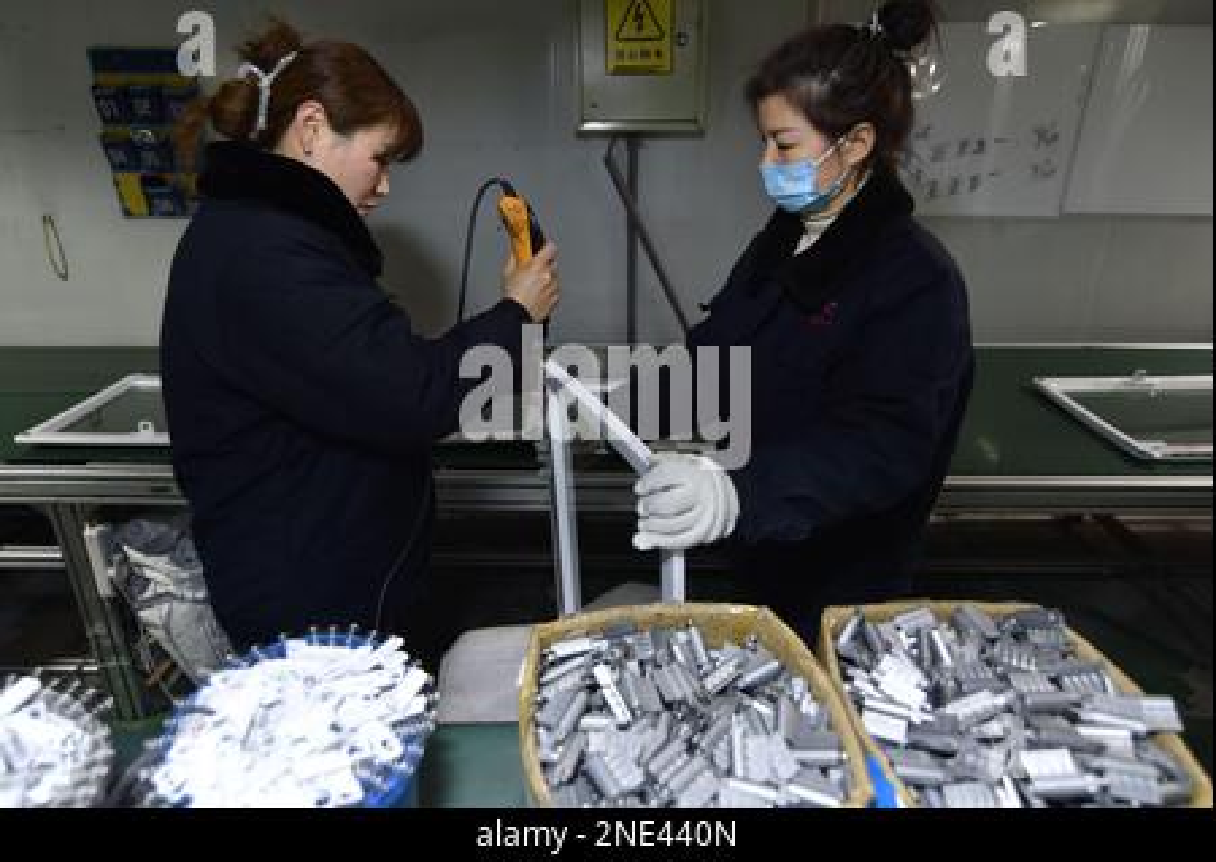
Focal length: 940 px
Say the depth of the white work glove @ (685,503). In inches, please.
Around 52 inches
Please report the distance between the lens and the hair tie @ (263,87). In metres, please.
Around 1.46 metres
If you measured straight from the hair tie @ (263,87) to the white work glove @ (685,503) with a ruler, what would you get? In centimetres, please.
Around 92 centimetres
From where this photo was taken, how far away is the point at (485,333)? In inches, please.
Around 59 inches
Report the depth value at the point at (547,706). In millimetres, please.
Around 1125 millimetres
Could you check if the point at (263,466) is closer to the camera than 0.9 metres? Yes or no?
No
